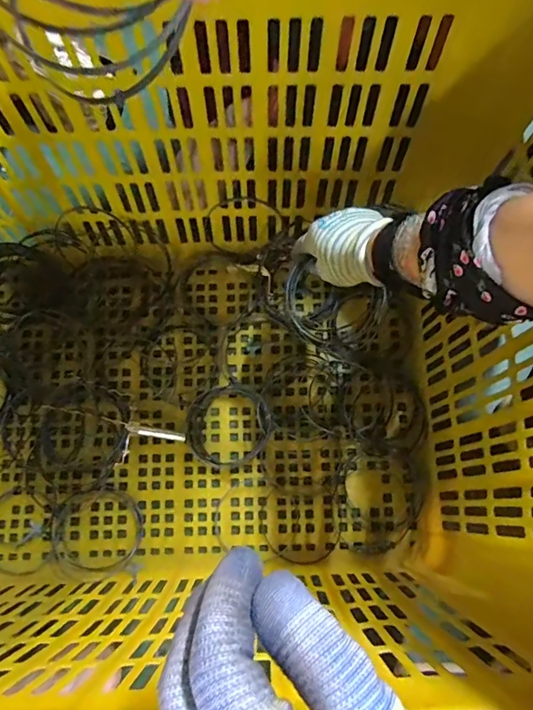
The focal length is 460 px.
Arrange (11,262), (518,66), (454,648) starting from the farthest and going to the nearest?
(11,262) → (518,66) → (454,648)

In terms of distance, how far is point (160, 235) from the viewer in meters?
0.723

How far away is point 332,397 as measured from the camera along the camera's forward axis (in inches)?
26.66

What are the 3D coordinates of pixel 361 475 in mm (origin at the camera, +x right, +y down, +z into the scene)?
(137, 176, 641)

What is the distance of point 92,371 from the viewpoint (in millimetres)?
704

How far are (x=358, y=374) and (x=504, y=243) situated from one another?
15.01 inches

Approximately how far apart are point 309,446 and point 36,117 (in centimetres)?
52.0

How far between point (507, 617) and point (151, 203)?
2.117 feet

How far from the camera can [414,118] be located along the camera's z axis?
0.556 meters

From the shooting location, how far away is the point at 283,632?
0.147 meters

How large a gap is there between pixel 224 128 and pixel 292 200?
0.458 ft

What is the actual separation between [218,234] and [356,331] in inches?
10.15

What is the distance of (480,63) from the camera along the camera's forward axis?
0.474m

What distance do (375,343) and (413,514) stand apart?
26.0 cm

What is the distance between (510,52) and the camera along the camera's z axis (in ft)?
1.482

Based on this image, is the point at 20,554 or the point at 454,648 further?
the point at 20,554

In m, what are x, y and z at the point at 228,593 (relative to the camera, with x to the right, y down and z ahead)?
(-0.014, 0.087, 0.154)

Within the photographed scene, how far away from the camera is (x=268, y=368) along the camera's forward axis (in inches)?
27.17

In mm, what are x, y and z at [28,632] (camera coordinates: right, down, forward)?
(-233, 272, 412)

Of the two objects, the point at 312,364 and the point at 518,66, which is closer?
the point at 518,66

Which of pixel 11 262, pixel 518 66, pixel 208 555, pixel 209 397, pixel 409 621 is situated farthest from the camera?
pixel 11 262

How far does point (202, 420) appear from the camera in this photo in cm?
67.2
